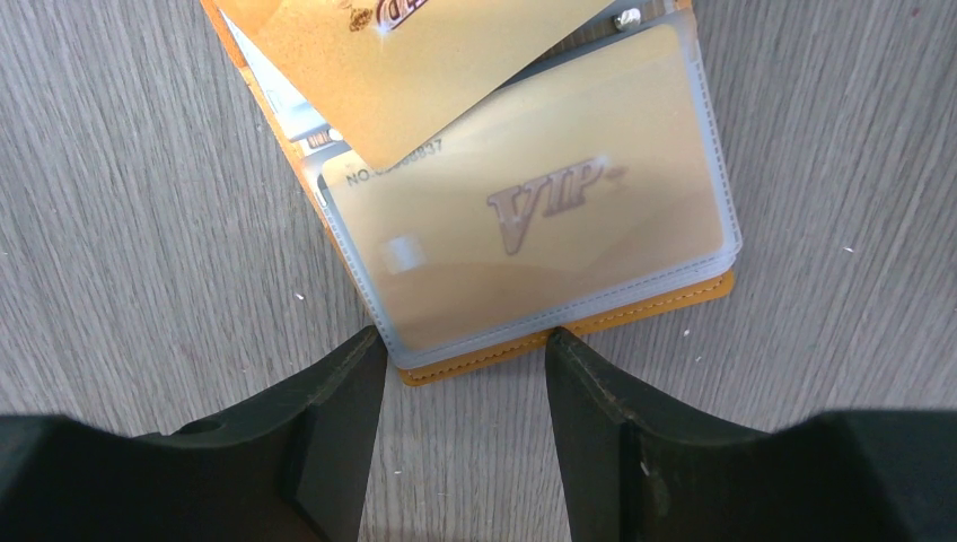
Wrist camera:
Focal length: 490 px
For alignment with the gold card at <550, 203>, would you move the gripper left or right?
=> Right
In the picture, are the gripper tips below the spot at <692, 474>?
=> No
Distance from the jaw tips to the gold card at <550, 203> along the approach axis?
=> 0.006 meters
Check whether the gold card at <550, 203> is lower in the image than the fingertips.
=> No
